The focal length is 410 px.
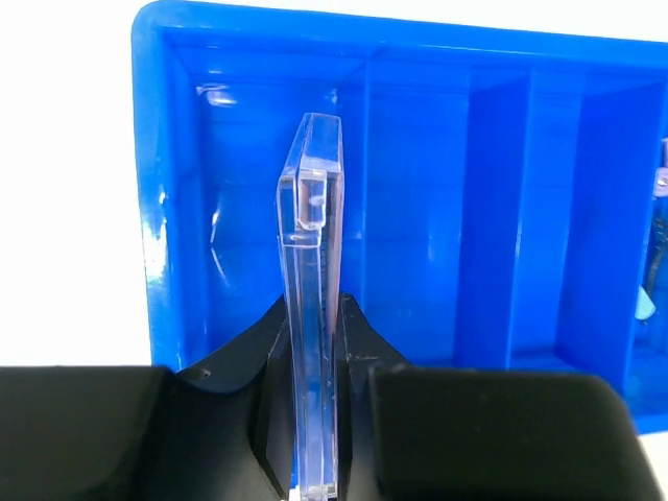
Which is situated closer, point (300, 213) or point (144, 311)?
point (300, 213)

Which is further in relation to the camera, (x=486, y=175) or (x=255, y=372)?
(x=486, y=175)

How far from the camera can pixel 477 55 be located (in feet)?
0.56

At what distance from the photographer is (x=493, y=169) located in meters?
0.23

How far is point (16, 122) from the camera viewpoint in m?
0.21

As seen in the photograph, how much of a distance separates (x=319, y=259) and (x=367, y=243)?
0.15 meters

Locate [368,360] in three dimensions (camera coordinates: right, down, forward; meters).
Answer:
(0.007, 0.022, 0.084)

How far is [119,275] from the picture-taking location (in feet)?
0.75

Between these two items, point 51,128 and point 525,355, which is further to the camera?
point 525,355

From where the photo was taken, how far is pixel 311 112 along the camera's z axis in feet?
0.74

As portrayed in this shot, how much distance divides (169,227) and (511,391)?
148 mm

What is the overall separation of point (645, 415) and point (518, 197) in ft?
0.46

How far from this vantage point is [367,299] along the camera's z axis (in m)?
0.26

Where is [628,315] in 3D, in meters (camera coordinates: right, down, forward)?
(0.172, 0.036, 0.237)

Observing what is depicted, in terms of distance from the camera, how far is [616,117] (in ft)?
0.79

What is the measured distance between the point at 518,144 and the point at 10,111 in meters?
0.26

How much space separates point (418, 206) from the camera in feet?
0.84

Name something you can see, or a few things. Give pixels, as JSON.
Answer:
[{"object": "clear flat case", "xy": [314, 199]}]
